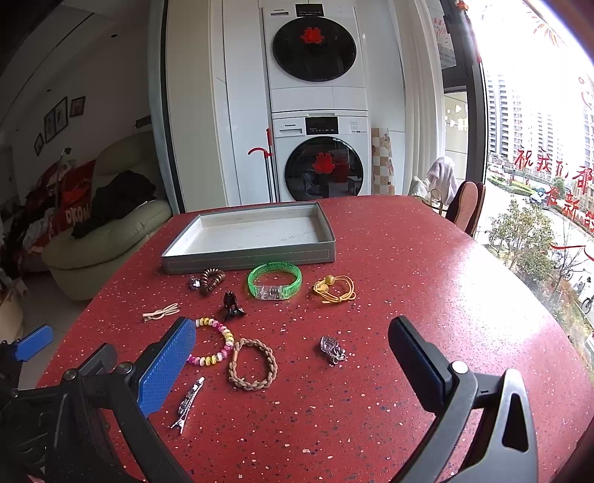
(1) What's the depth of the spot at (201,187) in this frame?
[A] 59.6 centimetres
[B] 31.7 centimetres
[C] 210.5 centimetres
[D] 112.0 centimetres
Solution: [D] 112.0 centimetres
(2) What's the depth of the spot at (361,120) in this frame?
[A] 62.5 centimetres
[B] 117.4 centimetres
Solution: [B] 117.4 centimetres
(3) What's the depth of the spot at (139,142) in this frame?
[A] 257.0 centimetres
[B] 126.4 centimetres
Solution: [B] 126.4 centimetres
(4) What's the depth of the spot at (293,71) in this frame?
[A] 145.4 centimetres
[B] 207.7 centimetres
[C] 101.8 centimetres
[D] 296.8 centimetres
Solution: [C] 101.8 centimetres
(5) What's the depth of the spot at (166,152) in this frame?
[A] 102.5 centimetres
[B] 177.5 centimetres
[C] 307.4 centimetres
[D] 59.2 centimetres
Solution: [A] 102.5 centimetres
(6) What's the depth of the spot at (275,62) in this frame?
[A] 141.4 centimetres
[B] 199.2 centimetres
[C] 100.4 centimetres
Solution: [C] 100.4 centimetres
